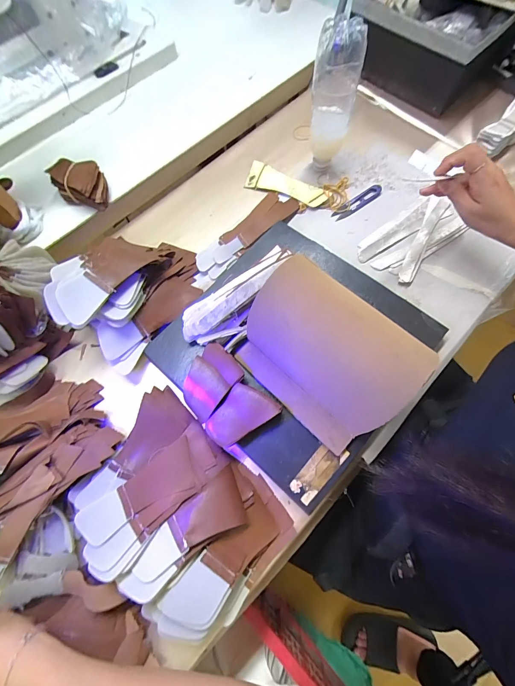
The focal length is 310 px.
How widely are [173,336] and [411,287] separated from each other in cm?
36.9

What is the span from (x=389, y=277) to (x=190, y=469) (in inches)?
15.84

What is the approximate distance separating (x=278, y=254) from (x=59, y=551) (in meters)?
0.477

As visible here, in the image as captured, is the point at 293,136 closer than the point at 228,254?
No

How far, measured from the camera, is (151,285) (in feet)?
1.509

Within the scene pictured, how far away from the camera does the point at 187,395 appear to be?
393 millimetres

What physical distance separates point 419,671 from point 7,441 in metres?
1.089

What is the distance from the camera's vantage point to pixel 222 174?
0.572m

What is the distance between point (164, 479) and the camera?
37.1 cm

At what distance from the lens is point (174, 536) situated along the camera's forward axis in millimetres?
330

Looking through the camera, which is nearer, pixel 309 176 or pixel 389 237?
pixel 389 237

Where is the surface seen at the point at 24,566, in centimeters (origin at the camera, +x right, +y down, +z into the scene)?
(-26.3, 25.3, 35.0)

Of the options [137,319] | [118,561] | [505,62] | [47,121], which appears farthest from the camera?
[505,62]

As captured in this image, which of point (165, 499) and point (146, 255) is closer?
point (165, 499)

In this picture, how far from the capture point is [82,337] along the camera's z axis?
470 millimetres

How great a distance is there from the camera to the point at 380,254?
497mm

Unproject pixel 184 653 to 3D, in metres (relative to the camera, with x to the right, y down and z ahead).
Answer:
(-0.080, 0.339, 0.338)

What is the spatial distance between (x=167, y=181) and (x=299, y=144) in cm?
26.4

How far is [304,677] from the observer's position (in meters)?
0.463

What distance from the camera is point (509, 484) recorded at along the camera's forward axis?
0.176 metres

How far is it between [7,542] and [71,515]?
62mm

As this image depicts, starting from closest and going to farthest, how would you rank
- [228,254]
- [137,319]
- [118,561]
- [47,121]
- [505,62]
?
[118,561], [137,319], [228,254], [47,121], [505,62]

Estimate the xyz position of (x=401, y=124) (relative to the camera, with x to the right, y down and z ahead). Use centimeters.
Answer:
(28.3, -43.1, 61.1)
